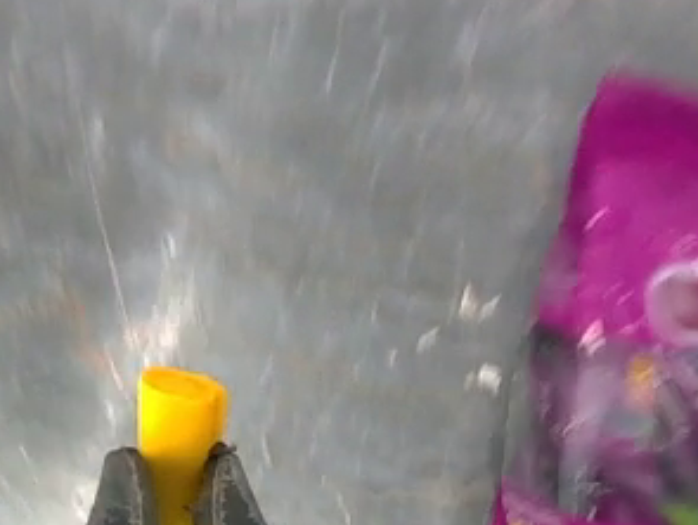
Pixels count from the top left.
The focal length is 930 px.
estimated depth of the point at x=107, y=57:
33.5 cm
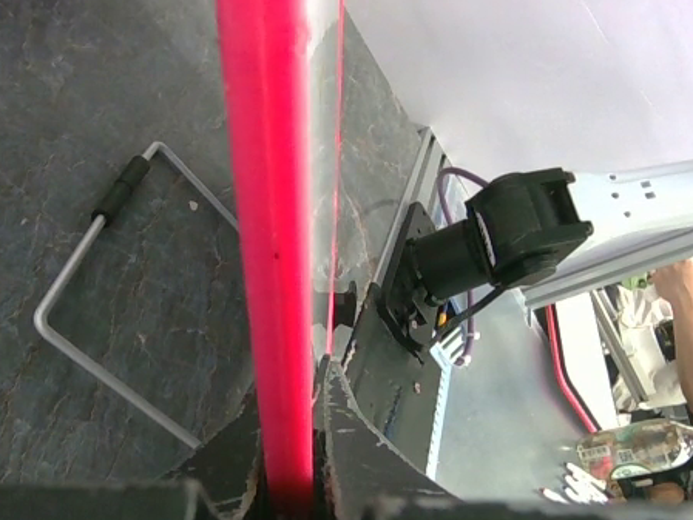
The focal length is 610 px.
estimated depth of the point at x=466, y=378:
60.6 cm
